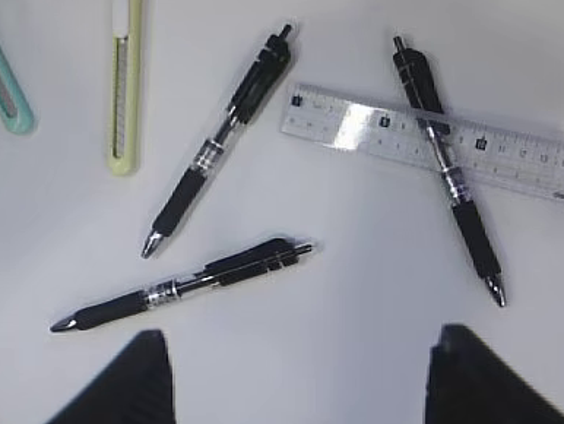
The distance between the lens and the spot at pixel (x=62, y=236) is 40.7 cm.
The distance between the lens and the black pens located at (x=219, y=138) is 38.5 cm.
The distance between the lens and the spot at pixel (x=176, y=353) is 38.8 cm.
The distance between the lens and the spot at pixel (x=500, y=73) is 36.4 cm.
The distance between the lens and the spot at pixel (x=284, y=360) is 37.5 cm.
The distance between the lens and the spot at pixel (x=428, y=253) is 36.4 cm.
